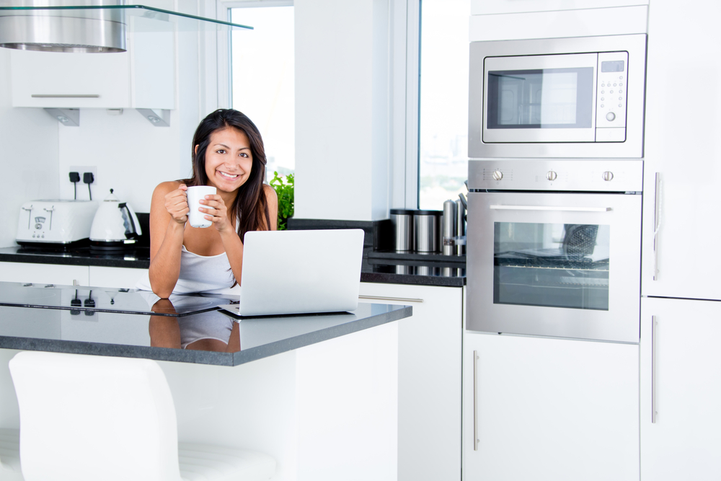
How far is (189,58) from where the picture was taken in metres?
3.52

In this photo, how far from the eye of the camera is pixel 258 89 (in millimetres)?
3635

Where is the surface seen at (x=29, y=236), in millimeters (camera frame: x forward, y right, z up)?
(3346, -1580, 17)

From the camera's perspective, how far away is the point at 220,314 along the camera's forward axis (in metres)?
1.62

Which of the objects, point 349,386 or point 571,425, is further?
point 571,425

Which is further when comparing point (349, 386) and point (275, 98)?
point (275, 98)

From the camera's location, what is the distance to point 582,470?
2424mm

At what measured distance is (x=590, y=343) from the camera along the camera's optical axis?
241cm

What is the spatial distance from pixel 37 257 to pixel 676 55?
266cm

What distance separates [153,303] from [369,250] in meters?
1.40

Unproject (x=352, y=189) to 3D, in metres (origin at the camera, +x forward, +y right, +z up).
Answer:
(3.02, -0.04, 0.22)

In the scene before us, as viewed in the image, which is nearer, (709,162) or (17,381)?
(17,381)

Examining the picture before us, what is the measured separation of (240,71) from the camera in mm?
3658

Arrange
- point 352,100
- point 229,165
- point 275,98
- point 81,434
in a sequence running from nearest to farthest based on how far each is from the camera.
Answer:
1. point 81,434
2. point 229,165
3. point 352,100
4. point 275,98

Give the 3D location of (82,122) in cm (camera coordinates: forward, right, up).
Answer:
(363, -144, 61)

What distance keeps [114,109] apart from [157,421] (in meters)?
2.69

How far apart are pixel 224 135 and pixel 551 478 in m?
1.62

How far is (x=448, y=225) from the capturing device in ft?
9.78

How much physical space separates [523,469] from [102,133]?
2611 millimetres

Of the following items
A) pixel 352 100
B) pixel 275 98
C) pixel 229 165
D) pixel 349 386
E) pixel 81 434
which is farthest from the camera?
pixel 275 98

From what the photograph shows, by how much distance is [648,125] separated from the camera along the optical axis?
2.31 m

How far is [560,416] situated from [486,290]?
19.8 inches

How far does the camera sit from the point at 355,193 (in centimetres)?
302
